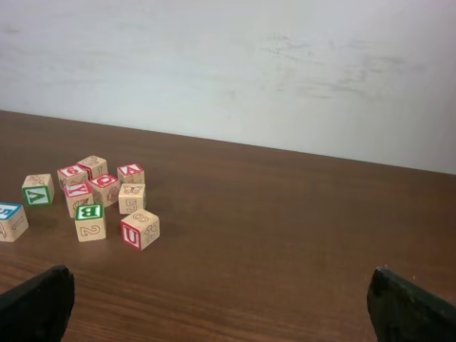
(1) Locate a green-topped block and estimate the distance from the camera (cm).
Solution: [89, 221], 34.8 centimeters
